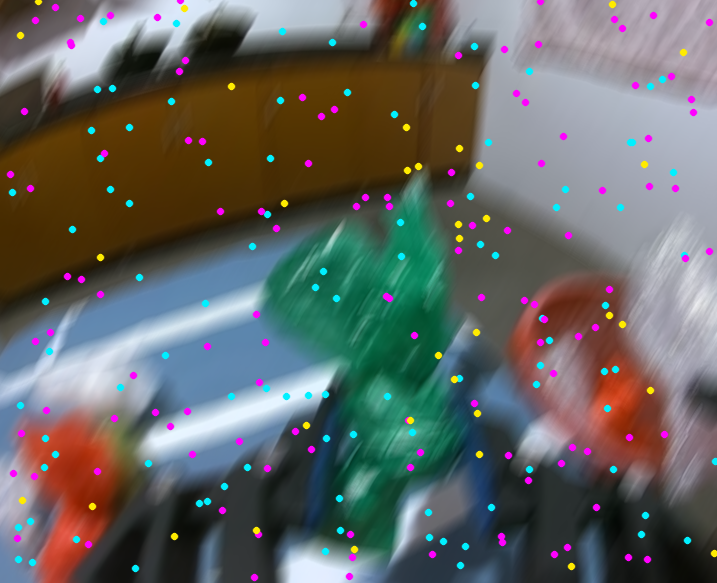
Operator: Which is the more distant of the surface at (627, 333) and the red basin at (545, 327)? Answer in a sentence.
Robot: In this photo, of the surface at (627, 333) and the red basin at (545, 327), the more distant one is the red basin at (545, 327).
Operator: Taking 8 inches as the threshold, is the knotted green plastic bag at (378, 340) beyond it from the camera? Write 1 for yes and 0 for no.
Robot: 0
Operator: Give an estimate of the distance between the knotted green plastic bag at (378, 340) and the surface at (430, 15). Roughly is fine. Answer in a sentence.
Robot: The segment joining the knotted green plastic bag at (378, 340) and the surface at (430, 15) has a length of 88 inches.
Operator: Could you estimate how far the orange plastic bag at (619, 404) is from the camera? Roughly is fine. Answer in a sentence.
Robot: The scene depth at the orange plastic bag at (619, 404) is 14 inches.
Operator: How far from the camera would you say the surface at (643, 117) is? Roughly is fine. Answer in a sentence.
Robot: The depth of the surface at (643, 117) is 37 inches.
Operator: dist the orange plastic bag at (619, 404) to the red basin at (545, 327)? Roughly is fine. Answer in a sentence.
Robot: Measured point to point, the orange plastic bag at (619, 404) and the red basin at (545, 327) are 6 inches apart.
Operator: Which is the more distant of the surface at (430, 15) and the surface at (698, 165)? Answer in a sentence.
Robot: Of the surface at (430, 15) and the surface at (698, 165), the more distant from the viewpoint is the surface at (430, 15).
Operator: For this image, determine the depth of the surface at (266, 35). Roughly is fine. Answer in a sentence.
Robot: Looking through the camera, the surface at (266, 35) is about 61 inches away.
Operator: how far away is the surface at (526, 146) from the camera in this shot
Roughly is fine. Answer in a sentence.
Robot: The depth of the surface at (526, 146) is 61 inches.
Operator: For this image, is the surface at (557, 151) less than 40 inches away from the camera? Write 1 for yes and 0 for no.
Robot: 0
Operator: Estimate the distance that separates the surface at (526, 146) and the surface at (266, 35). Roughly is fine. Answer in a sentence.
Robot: The estimated distance from the surface at (266, 35) to the surface at (526, 146) is 59 inches.
